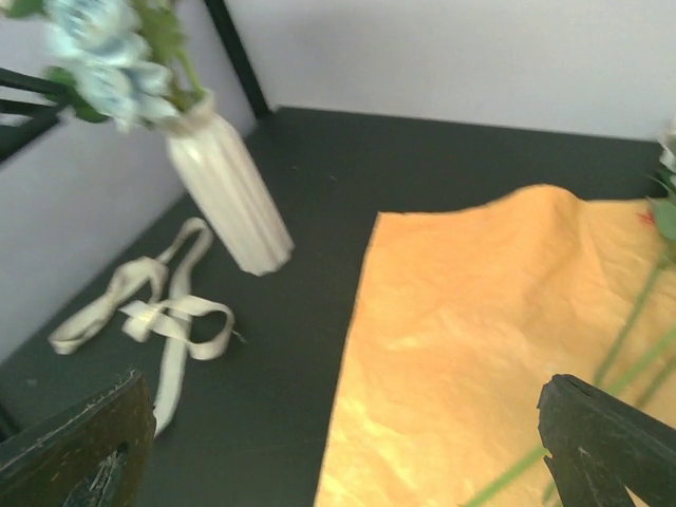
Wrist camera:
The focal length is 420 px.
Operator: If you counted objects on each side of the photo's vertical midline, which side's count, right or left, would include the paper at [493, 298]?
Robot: Right
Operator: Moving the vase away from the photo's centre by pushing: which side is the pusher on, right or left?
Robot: Right
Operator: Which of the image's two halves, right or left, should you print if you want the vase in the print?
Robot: Left
